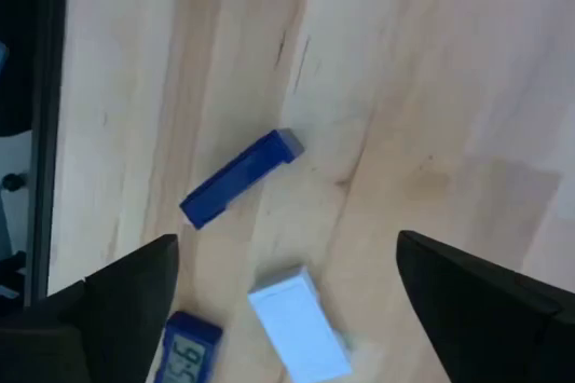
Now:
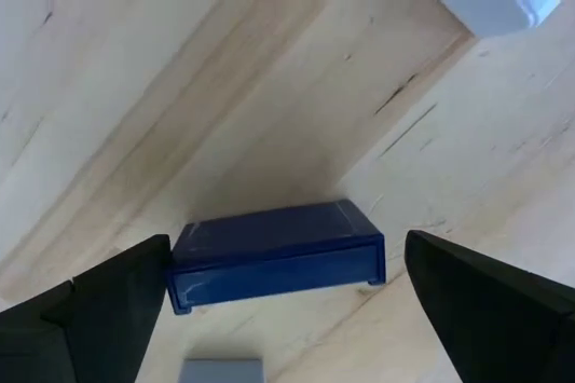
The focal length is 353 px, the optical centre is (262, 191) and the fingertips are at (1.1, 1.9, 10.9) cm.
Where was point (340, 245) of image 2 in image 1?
[258, 145]
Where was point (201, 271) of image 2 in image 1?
[195, 197]
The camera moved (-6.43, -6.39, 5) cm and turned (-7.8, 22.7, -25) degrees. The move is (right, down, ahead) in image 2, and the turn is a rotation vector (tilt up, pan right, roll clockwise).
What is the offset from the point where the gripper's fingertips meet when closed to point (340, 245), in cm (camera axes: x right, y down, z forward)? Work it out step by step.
Match in image 1: (258, 145)
Lens distortion: small
With the camera's turn undone = (258, 145) rotated by (7.8, -22.7, 25) degrees = (146, 61)
Parallax in x = 146 - 340 = -194 px
Pixels from centre = 146 - 262 = -116 px
Depth = (focal length × move right - pixels from centre × move ahead) / parallax = (353 × (-6.43) - (-116) × 5) / (-194) = (-2269.79 - (-580)) / (-194) = -1689.79 / (-194) = 8.7 cm
Right of the camera = (x - centre x) × depth / focal length = (340 - 262) × 8.7 / 353 = 1.9 cm
Down from the camera = (y - centre y) × depth / focal length = (245 - 191) × 8.7 / 353 = 1.3 cm
From the fingertips = (right, down, depth) - fingertips = (1.9, 1.3, 8.7) - (1.1, 1.9, 10.9) = (0.8, -0.6, -2.2) cm
Would the fingertips close on that exact spot? maybe
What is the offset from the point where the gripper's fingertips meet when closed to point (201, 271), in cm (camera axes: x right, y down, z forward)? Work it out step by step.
Match in image 1: (195, 197)
Lens distortion: small
With the camera's turn undone = (195, 197) rotated by (7.8, -22.7, 25) degrees = (48, 78)
Parallax in y = 78 - 271 = -193 px
Pixels from centre = 78 - 191 = -113 px
Depth = (focal length × move down - pixels from centre × move ahead) / parallax = (353 × (-6.39) - (-113) × 5) / (-193) = (-2255.67 - (-565)) / (-193) = -1690.67 / (-193) = 8.8 cm
Right of the camera = (x - centre x) × depth / focal length = (201 - 262) × 8.8 / 353 = -1.5 cm
Down from the camera = (y - centre y) × depth / focal length = (271 - 191) × 8.8 / 353 = 2.0 cm
From the fingertips = (right, down, depth) - fingertips = (-1.5, 2.0, 8.8) - (1.1, 1.9, 10.9) = (-2.6, 0.1, -2.1) cm
Would the fingertips close on that exact spot? maybe
